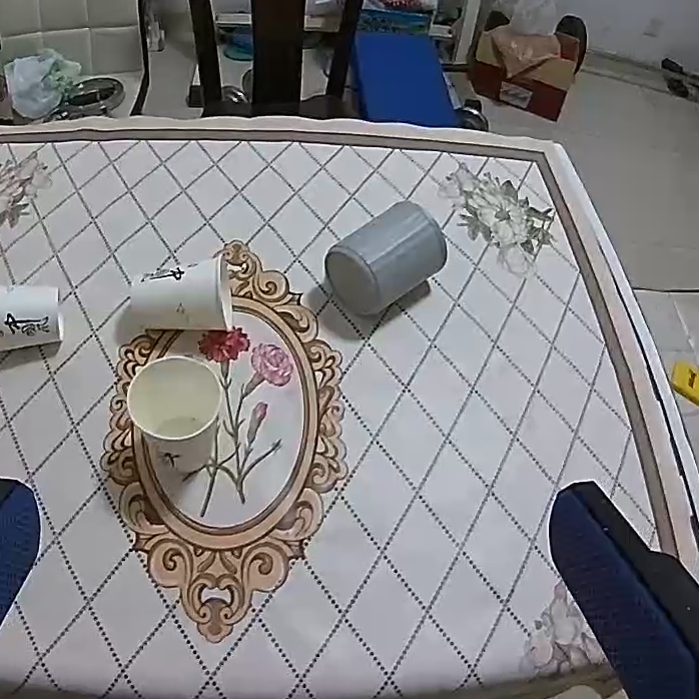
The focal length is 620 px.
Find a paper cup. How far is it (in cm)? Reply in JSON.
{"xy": [177, 395], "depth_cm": 47.4}
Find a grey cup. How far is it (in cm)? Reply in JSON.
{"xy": [400, 249], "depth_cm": 59.3}
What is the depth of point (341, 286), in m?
0.62
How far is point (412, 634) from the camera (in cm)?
43.7
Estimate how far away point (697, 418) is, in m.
0.90
